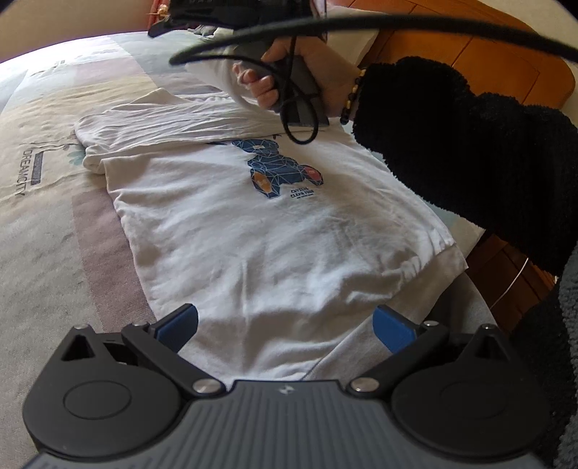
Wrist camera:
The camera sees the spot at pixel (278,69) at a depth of 0.212 meters.
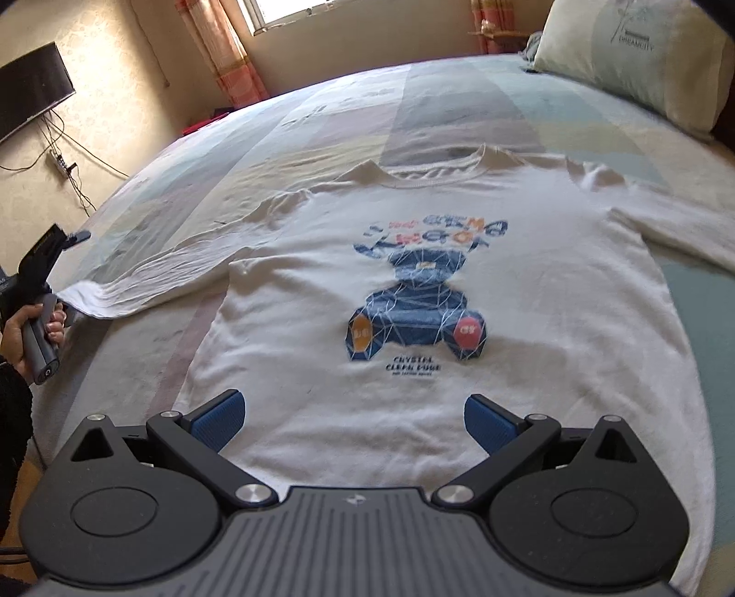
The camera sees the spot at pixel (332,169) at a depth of 0.494 meters.
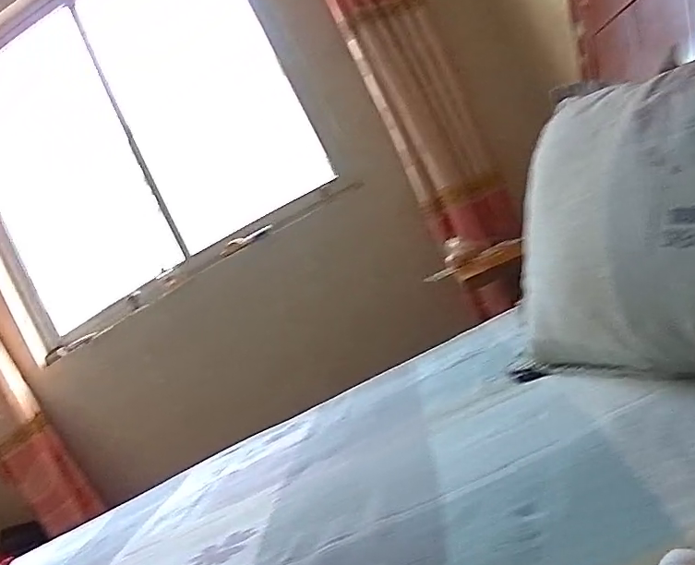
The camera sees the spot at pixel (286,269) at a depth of 2.430 meters.
